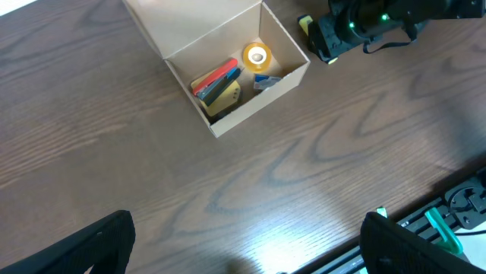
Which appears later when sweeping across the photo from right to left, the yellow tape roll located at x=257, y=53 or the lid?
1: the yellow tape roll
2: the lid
2: the lid
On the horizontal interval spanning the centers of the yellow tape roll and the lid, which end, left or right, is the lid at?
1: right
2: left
2: left
